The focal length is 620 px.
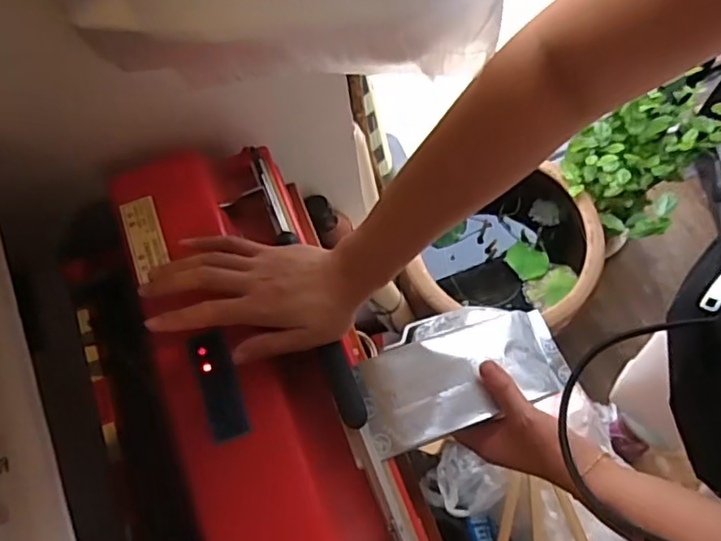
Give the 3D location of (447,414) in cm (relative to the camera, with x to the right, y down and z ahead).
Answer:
(6.9, 11.4, 48.8)

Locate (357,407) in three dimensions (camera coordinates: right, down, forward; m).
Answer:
(-0.002, 0.104, 0.472)

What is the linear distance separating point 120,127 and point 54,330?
18.7cm

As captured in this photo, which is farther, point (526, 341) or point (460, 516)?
point (460, 516)

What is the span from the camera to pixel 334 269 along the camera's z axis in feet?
1.536

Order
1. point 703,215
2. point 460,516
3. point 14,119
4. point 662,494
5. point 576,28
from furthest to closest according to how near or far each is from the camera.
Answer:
point 703,215
point 460,516
point 14,119
point 662,494
point 576,28

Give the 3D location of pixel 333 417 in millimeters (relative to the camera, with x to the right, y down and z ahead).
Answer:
(-21, 113, 474)

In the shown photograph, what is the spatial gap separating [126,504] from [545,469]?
0.335 m

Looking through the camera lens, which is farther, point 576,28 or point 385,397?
point 385,397

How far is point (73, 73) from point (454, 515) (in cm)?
54.2

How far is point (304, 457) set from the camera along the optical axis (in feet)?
1.492

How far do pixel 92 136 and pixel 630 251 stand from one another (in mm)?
1184

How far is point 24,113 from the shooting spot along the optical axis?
0.485m

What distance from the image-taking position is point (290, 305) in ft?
1.507

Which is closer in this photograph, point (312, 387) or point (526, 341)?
point (312, 387)

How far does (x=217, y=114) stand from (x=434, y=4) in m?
0.230

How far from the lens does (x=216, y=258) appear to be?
0.468 metres

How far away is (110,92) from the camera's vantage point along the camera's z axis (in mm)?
488

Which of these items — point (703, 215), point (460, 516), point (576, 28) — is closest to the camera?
point (576, 28)

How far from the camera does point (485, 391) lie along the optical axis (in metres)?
0.500

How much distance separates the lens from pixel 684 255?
1.351 meters

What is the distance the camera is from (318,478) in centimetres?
45.2

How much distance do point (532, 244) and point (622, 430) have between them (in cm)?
37.7
